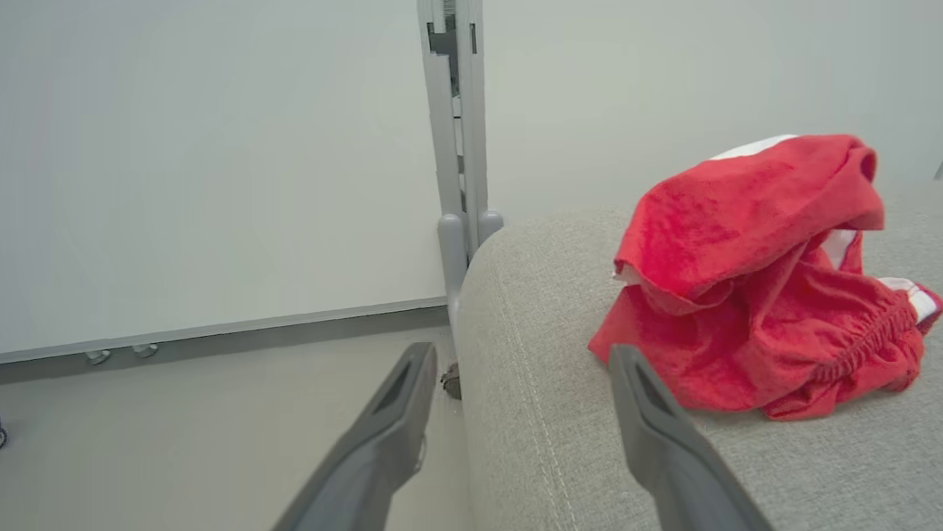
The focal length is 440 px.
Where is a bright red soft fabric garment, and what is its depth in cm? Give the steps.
Pixel: (761, 323)
Edge pixels: (712, 159), (795, 418)
Apparent size = √((795 - 712)² + (418 - 159)²) = 272 px
True size ≈ 13.2 cm
Depth = focal length · true size / apparent size = 440 · 13.2 / 272 = 21.4 cm
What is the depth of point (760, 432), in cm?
21.2
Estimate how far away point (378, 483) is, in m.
0.075
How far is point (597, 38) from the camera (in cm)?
60.8
